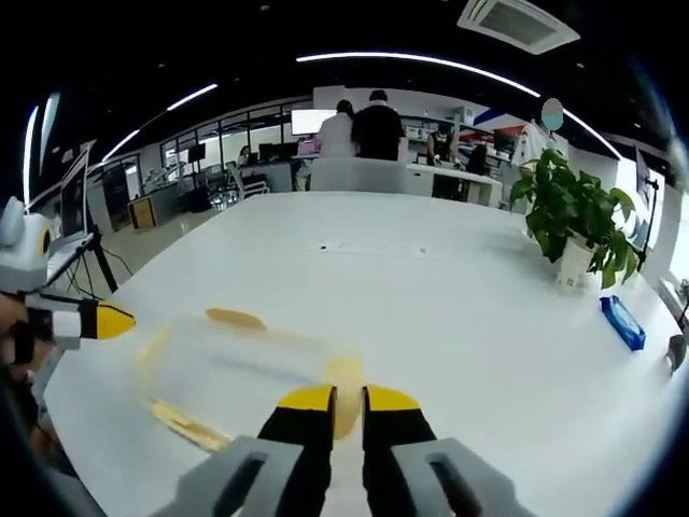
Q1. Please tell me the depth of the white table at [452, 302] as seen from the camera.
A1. That's 31.6 centimetres.

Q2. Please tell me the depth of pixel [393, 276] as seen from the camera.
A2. That's 37.8 centimetres.

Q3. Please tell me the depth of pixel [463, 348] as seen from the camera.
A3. That's 23.9 centimetres.

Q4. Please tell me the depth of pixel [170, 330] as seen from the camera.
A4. That's 25.6 centimetres.

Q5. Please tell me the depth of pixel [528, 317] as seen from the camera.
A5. That's 27.4 centimetres.

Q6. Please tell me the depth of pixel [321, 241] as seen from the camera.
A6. That's 50.3 centimetres.

